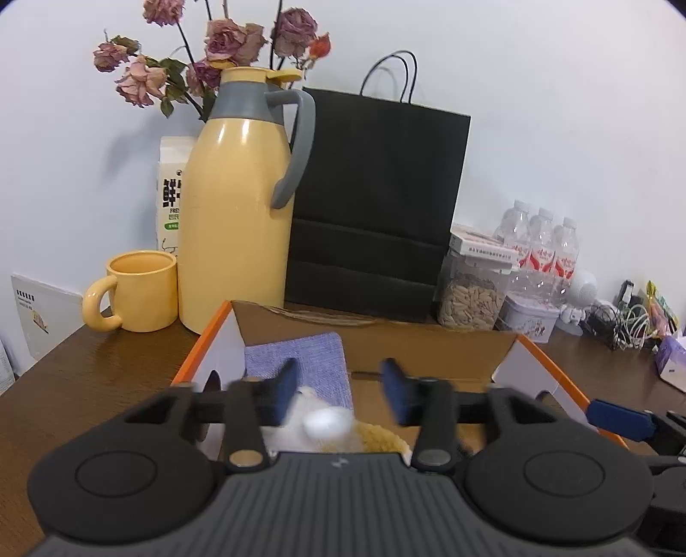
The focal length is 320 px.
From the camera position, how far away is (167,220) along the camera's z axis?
38.9cm

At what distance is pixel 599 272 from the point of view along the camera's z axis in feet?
1.869

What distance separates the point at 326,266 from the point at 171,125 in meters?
0.425

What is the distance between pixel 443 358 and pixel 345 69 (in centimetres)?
49.1

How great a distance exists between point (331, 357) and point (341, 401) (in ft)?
0.151

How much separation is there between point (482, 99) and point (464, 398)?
1.899ft

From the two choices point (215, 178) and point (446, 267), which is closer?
point (215, 178)

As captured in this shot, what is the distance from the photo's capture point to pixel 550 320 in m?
0.473

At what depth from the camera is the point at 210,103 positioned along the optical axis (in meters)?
0.393

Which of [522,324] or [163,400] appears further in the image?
[522,324]

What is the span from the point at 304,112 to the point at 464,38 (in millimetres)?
427

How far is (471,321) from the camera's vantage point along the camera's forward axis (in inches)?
18.81

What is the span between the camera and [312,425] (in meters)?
0.187

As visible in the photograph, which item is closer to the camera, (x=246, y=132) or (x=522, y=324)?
(x=246, y=132)

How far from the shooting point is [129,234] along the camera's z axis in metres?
0.584

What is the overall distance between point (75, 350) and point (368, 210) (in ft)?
1.403

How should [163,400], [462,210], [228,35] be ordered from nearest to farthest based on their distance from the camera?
[163,400]
[228,35]
[462,210]

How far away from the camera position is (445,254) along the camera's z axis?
1.522 ft

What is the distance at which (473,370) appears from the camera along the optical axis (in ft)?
1.131

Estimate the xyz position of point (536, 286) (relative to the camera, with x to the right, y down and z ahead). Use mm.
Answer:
(370, 0, 529)

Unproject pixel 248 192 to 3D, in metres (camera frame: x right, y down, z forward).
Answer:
(-0.095, -0.096, 0.307)

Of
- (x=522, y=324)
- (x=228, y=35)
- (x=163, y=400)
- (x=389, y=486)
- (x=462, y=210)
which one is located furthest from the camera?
(x=462, y=210)

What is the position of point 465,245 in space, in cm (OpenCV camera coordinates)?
(16.7, -5.5, 40.7)
